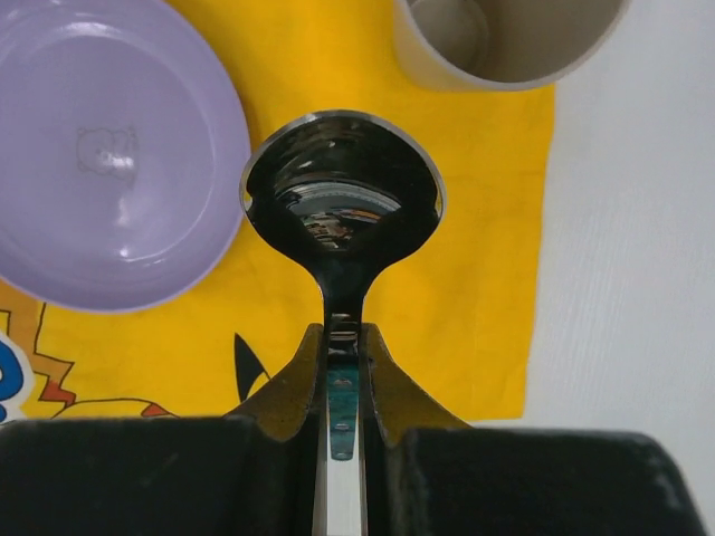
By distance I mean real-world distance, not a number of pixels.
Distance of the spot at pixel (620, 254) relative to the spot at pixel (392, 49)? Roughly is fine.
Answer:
The straight-line distance between the spot at pixel (392, 49) and the spot at pixel (620, 254) is 0.21 m.
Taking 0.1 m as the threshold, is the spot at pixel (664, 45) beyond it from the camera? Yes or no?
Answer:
Yes.
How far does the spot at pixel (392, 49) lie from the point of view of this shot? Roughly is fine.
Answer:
The depth of the spot at pixel (392, 49) is 0.27 m.
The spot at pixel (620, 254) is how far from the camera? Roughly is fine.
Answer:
In camera coordinates, the spot at pixel (620, 254) has a depth of 0.31 m.
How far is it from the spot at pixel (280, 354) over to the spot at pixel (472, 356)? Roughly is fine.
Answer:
The estimated distance from the spot at pixel (472, 356) to the spot at pixel (280, 354) is 0.14 m.
